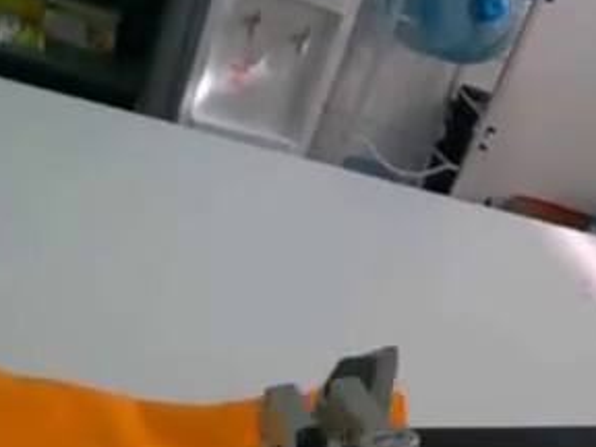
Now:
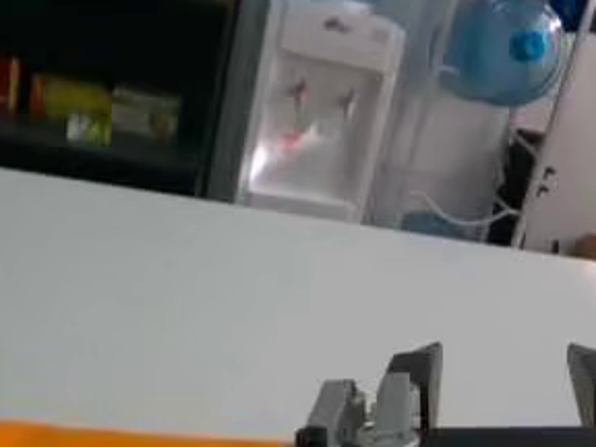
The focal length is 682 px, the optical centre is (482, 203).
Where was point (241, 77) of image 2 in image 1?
out of view
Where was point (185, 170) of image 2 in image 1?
[122, 89]
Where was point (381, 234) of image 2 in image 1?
[363, 180]
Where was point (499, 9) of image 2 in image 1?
out of view
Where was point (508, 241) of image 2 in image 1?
[442, 194]
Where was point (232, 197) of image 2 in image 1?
[172, 122]
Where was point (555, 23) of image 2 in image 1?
out of view
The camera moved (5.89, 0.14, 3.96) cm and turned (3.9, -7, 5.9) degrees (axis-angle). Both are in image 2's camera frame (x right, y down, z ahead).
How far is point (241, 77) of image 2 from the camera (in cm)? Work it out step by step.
Same point in image 1: out of view, so can't triangulate
Estimated depth: about 154.0 cm
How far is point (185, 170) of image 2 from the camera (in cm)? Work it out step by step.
Same point in image 1: (122, 89)
Lens distortion: small
Corrected for the turn = (122, 89) rotated by (-3.9, 7, -5.9) degrees = (218, 172)
Parallax in x = 218 - 185 = 33 px
Pixels from centre = 218 - 482 = -264 px
Depth = (focal length * move right - pixels from centre * move ahead) / parallax = (682 * 5.89 - (-264) * 3.96) / 33 = (4016.98 - (-1045.44)) / 33 = 5062.42 / 33 = 153.4 cm
